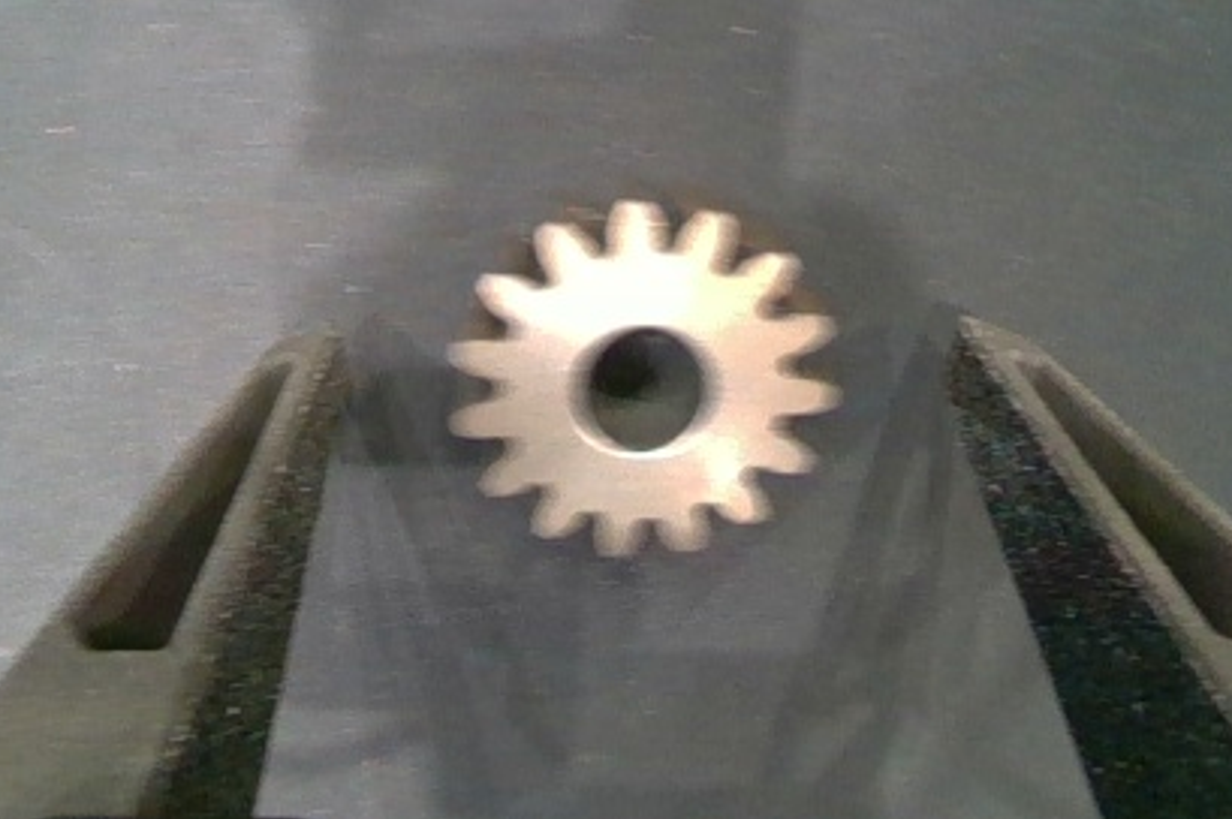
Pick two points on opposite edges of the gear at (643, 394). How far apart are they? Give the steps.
Real size ≈ 3.8 cm
Edge pixels: (635, 202), (649, 521)
Size in the image = √((649 - 635)² + (521 - 202)²) = 319 px
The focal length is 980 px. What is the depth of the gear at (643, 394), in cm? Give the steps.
Distance = focal length · real size / size in the image = 980 · 3.8 / 319 = 11.7 cm
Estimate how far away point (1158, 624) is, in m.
0.078
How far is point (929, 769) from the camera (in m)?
0.161
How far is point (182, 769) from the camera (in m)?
0.069
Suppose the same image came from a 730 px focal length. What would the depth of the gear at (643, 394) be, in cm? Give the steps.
Distance = focal length · real size / size in the image = 730 · 3.8 / 319 = 8.7 cm
